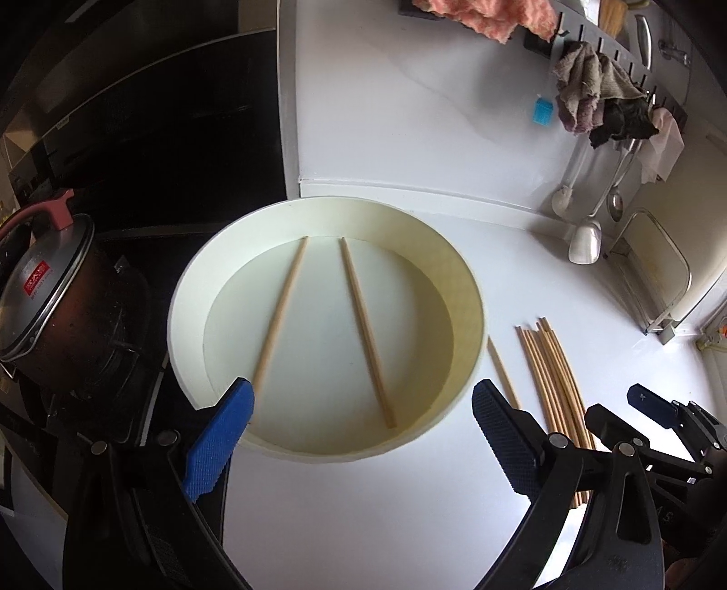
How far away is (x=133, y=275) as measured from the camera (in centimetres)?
26.8

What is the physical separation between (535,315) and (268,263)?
0.358 meters

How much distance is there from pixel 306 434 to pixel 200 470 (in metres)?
0.157

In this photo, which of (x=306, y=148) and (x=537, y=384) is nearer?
(x=537, y=384)

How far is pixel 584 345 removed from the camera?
1.013 feet

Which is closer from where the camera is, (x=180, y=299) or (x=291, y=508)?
(x=291, y=508)

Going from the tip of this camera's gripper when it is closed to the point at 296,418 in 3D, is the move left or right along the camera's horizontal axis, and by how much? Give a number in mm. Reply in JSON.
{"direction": "left", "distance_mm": 54}

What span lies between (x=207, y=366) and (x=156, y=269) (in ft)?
0.733

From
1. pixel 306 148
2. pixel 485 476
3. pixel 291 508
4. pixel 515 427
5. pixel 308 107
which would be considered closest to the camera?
pixel 515 427

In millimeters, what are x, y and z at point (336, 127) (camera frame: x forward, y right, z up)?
(354, -39, 261)

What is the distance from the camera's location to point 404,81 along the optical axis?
0.963ft

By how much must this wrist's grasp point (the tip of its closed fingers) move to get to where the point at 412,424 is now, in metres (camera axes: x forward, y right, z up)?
(0.085, 0.042, -0.066)

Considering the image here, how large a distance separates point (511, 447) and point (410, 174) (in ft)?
1.402

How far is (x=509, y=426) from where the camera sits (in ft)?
0.248

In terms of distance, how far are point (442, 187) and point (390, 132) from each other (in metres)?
0.129

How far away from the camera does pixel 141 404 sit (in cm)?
21.6

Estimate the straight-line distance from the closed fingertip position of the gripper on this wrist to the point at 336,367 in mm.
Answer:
119

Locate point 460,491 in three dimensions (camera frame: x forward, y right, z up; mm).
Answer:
(201, 89, -171)

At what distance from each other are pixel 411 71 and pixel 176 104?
0.318 m

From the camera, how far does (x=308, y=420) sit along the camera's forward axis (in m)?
0.213

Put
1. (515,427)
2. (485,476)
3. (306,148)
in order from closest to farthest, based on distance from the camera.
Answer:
1. (515,427)
2. (485,476)
3. (306,148)

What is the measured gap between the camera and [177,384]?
240mm

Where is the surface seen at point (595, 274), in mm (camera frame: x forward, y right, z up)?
(412, 463, 58)

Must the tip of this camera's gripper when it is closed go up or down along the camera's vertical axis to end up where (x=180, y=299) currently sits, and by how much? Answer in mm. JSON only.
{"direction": "up", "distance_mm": 39}

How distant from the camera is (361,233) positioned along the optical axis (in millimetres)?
347

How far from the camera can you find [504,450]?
0.251ft

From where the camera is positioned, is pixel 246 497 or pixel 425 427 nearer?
pixel 425 427
